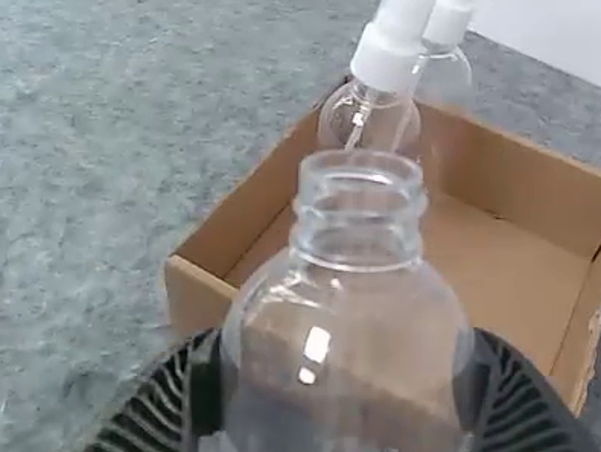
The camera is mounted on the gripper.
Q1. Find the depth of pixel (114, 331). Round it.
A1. ~30 centimeters

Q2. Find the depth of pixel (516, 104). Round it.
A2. ~41 centimeters

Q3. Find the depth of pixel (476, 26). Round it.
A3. ~47 centimeters

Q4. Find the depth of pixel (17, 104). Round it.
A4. ~39 centimeters

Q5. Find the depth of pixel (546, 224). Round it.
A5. ~34 centimeters

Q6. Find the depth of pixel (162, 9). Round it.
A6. ~46 centimeters

